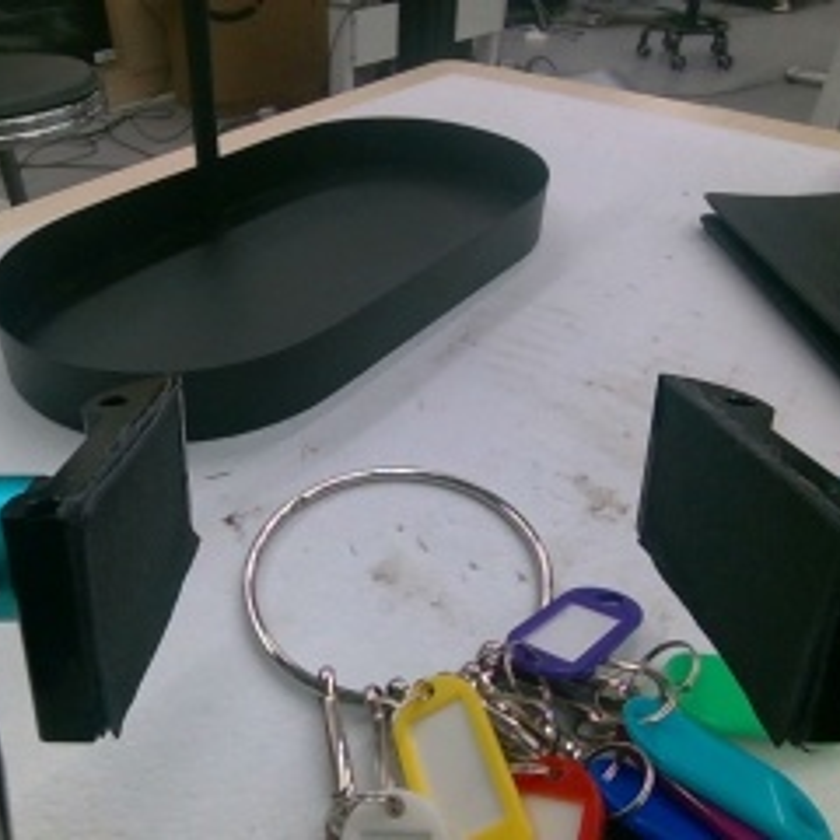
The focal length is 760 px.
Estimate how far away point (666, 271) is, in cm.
36.7
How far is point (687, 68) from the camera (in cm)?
303.0
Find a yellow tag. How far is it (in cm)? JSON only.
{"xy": [449, 754], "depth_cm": 16.2}
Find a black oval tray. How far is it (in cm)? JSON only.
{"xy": [243, 278], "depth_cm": 36.0}
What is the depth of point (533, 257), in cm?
37.9
